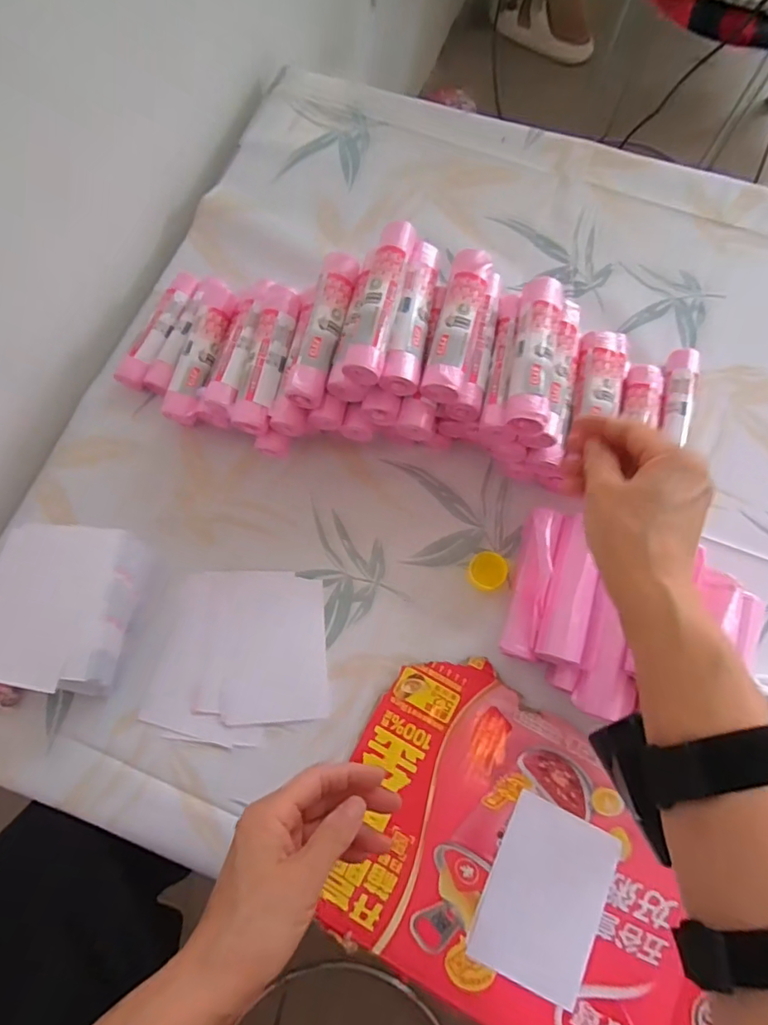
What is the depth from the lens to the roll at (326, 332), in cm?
41.2
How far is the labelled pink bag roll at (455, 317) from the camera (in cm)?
40.0
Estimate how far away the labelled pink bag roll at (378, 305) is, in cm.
38.8
